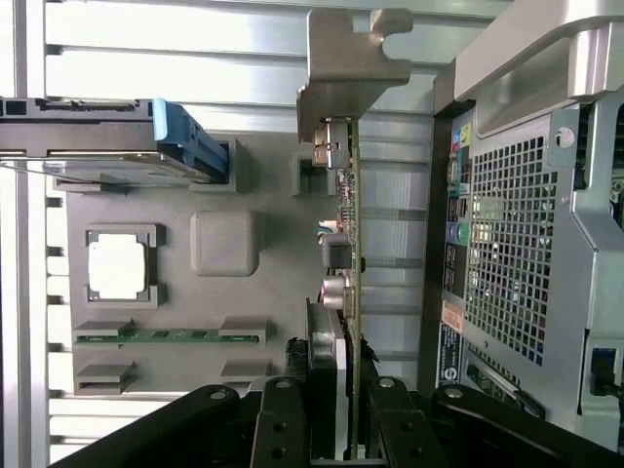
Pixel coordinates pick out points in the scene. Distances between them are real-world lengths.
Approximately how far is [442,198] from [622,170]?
0.444 feet

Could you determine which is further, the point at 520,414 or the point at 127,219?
the point at 127,219

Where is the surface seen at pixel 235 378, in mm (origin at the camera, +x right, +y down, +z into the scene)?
(-58, 107, 292)

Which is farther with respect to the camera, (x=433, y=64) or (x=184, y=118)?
(x=433, y=64)

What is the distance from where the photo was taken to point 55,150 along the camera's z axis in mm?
154

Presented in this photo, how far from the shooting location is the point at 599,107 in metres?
0.161

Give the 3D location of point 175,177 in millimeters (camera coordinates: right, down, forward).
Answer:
(-83, -37, 235)

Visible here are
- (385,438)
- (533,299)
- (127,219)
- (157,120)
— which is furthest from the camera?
(127,219)

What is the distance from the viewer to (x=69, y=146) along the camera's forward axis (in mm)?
153

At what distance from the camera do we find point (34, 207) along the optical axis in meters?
0.306

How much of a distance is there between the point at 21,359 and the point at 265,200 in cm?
24.1

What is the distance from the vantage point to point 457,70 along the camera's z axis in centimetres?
25.4

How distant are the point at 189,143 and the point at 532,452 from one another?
16.5 centimetres

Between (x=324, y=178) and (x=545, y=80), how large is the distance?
148mm

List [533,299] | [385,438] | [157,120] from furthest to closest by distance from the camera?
1. [533,299]
2. [157,120]
3. [385,438]

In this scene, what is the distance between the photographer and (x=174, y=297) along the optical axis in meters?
0.307

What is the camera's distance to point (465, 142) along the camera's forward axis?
271mm

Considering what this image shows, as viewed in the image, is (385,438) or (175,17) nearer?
(385,438)

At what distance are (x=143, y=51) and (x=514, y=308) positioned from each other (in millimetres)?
321

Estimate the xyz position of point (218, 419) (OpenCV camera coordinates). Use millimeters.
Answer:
(-23, 45, 94)

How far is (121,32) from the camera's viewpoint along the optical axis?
30.2cm

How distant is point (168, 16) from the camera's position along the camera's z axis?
301 millimetres

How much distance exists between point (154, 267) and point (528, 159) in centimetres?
26.6
